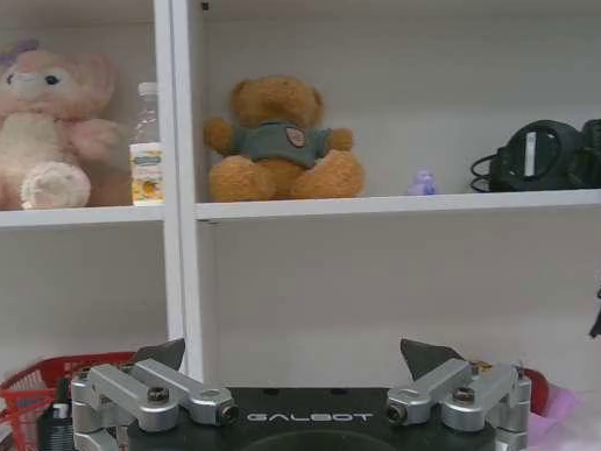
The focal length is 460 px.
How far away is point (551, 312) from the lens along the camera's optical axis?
826mm

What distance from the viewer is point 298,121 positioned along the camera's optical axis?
696 mm

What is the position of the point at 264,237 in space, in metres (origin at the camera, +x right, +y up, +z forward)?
(-0.062, -0.020, 0.781)

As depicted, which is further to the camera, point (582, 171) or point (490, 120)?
point (490, 120)

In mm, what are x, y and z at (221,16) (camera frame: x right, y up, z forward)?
(-132, 347, 763)

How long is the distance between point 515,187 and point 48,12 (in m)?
0.74

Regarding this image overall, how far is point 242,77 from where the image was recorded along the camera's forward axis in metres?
0.78

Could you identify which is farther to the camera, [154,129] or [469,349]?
[469,349]

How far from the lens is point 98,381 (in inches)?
5.68

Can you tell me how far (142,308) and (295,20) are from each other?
55.4 cm

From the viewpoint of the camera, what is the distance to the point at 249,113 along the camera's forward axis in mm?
698

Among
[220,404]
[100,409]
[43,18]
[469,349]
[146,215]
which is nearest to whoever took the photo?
[220,404]

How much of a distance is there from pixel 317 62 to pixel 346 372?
537mm

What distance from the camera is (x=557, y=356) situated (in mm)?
827

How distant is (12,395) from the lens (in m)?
0.56

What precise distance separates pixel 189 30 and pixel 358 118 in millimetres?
346

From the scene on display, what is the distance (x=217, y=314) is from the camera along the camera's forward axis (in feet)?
2.47

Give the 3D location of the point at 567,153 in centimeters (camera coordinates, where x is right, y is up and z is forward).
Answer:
(33.7, 9.1, 60.1)

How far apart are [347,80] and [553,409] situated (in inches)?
23.61

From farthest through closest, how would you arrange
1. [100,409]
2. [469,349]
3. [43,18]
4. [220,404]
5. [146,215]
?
1. [469,349]
2. [43,18]
3. [146,215]
4. [100,409]
5. [220,404]

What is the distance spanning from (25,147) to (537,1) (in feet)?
2.72

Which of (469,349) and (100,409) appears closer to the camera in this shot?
(100,409)

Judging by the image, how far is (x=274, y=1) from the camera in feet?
2.37
